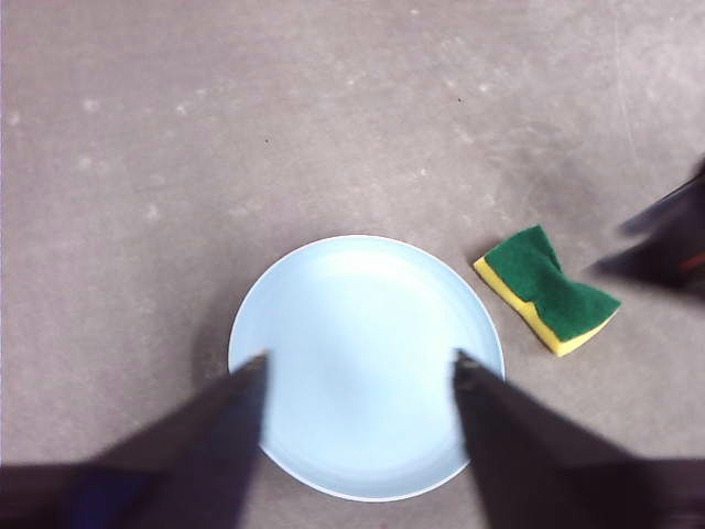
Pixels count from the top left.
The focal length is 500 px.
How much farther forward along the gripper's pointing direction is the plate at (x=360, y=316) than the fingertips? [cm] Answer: about 24.6 centimetres
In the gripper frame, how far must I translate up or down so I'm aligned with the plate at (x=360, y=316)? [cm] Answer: down 10.7 centimetres
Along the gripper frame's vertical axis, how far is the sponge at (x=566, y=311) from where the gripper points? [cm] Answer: down 10.2 centimetres
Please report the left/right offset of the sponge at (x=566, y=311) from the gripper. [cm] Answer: right 16.4 centimetres
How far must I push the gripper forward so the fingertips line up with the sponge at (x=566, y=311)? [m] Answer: about 0.247 metres
